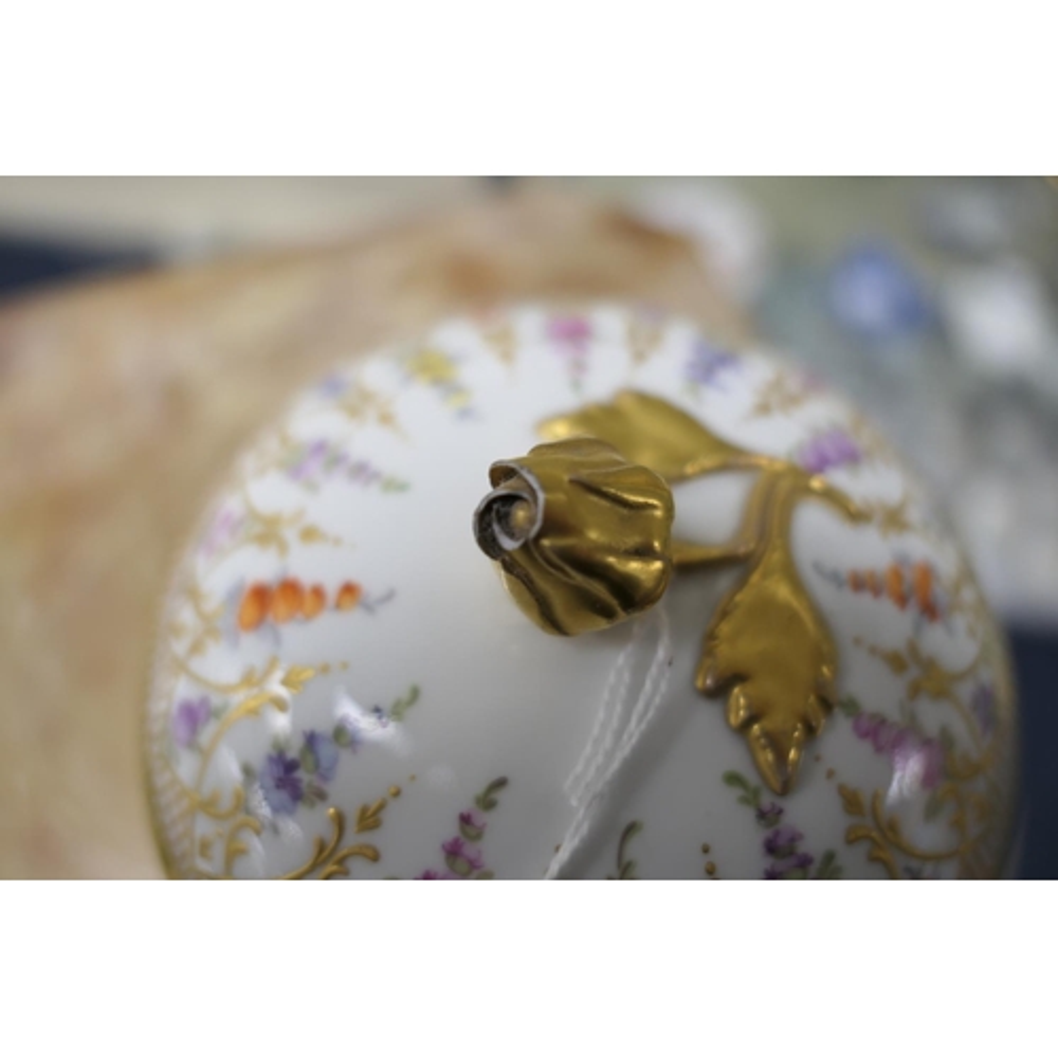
Could you tell me the width of the gilded bud finial (centimetres)? -> 1.9 cm
In the real world, how long is the porcelain lid (centimetres)? -> 9.9 cm
camera to the gilded bud finial distance pls
Answer in centimetres. -> 18.0 cm
